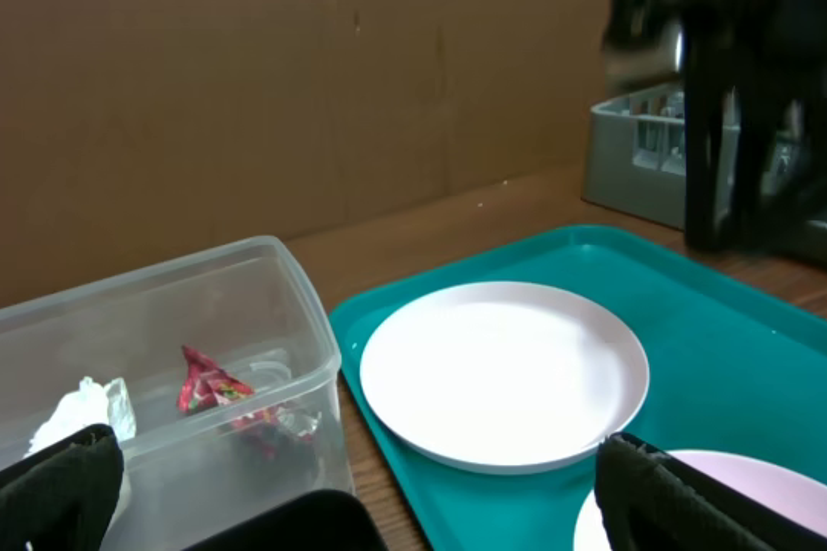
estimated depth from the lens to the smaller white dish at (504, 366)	0.350 metres.
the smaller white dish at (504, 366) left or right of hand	Right.
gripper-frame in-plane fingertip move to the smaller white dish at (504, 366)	Right by 0.101 metres, down by 0.138 metres.
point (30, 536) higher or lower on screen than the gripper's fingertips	Lower.
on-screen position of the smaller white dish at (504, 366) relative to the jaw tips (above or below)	Above.
